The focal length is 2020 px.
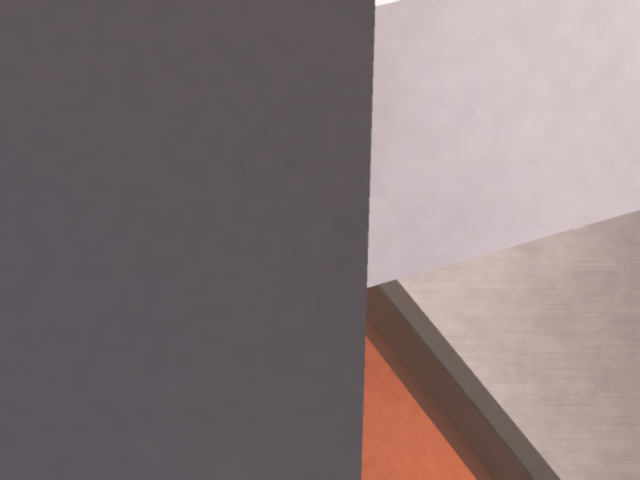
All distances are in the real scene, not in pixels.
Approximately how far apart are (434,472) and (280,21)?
0.43 metres

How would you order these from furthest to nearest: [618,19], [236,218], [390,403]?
[390,403] > [618,19] > [236,218]

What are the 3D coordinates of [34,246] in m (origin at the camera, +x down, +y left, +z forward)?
(0.002, 0.089, 0.630)

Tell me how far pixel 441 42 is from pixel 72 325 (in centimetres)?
15.8

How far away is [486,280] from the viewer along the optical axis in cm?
130.1

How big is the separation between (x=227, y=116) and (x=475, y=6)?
10.5 centimetres

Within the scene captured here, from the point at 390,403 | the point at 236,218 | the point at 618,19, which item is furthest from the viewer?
the point at 390,403

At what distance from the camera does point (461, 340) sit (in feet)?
4.11

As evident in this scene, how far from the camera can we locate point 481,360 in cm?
123.7

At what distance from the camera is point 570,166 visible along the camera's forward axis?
750mm

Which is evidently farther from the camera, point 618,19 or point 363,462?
point 363,462

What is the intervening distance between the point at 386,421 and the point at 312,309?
14.15 inches

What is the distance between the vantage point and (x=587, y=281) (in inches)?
51.23

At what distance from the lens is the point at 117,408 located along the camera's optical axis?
683 mm

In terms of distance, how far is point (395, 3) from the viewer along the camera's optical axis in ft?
2.20

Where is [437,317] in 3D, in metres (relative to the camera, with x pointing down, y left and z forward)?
(0.049, -0.074, 1.270)

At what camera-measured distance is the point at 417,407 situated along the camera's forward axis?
1004 millimetres

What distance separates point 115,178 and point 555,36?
176 mm

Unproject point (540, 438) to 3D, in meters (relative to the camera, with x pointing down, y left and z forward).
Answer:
(0.116, -0.129, 1.180)

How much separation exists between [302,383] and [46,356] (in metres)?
0.10

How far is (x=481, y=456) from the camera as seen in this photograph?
966mm

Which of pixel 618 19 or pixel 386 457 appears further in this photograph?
pixel 386 457
